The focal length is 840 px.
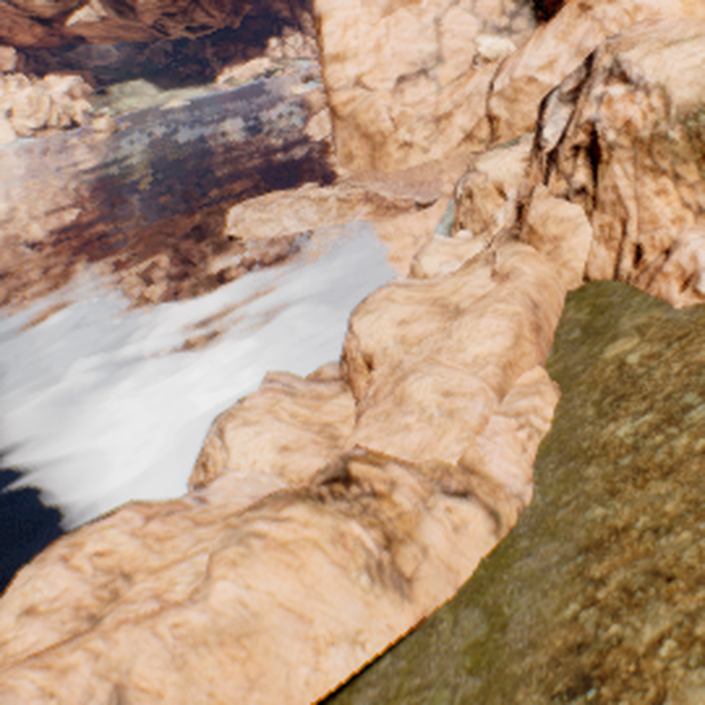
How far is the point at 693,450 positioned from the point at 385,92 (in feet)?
174

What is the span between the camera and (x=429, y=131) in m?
60.2

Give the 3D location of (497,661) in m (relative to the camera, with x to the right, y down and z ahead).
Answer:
(2.59, 5.08, 15.47)

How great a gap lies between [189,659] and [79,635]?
1792 millimetres

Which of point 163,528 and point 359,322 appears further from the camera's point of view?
point 359,322

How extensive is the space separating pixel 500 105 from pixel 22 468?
3727 centimetres

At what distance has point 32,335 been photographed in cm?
4720

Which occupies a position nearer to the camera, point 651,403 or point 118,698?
point 118,698

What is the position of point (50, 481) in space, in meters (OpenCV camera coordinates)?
(-9.54, 3.78, 31.67)

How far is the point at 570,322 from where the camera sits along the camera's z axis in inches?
993

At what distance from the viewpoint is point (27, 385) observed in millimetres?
40764

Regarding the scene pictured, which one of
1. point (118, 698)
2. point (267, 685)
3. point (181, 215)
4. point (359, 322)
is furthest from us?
point (181, 215)

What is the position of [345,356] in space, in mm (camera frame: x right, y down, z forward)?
(-75, -47, 28608)

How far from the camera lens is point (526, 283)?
25.2 metres

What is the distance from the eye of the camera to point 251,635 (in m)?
15.8

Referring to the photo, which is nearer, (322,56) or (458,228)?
(458,228)

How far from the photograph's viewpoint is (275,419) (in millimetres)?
26169

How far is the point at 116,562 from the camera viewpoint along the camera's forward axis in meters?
18.8

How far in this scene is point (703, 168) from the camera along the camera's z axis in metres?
22.7

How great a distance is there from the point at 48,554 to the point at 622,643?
1163 centimetres

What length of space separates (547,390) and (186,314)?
25084 millimetres

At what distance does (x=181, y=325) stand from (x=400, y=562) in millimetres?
26986

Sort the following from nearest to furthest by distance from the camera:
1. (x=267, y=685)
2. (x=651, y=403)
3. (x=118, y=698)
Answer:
(x=118, y=698) < (x=267, y=685) < (x=651, y=403)
